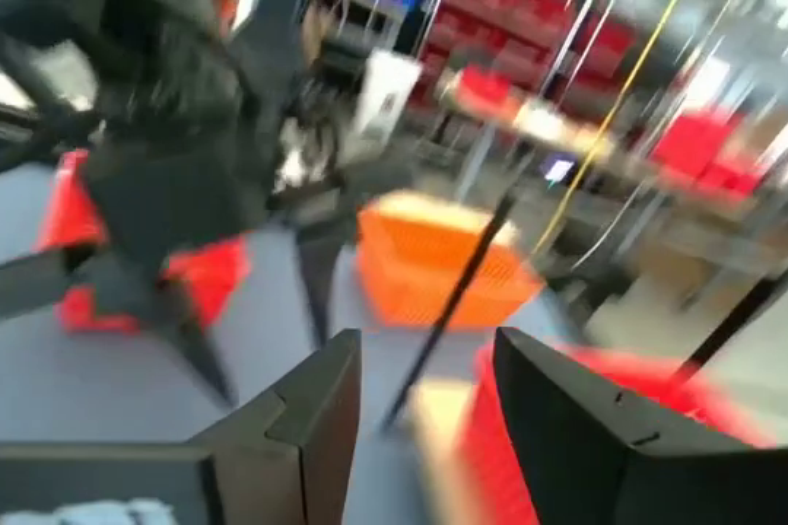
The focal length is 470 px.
L/R of the red basket at (x=212, y=269) w.r.t. gripper	left
jaw tips to the orange basket at (x=413, y=254) forward along the gripper's axis	38.7 cm
the red basket at (x=212, y=269) offset from the fingertips along pointing direction	18.9 cm
